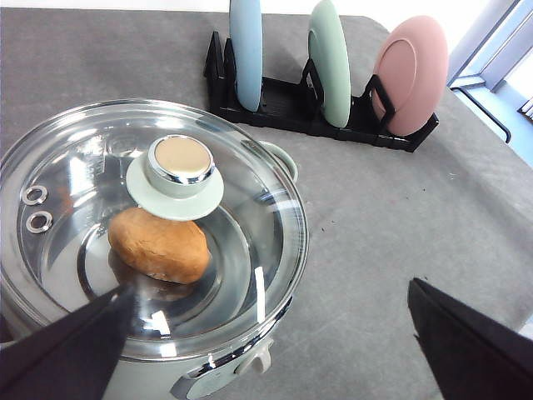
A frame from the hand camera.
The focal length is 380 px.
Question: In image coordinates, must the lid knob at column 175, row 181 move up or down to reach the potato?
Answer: down

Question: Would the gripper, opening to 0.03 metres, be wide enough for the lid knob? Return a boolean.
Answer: false

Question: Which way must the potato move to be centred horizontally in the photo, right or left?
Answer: right

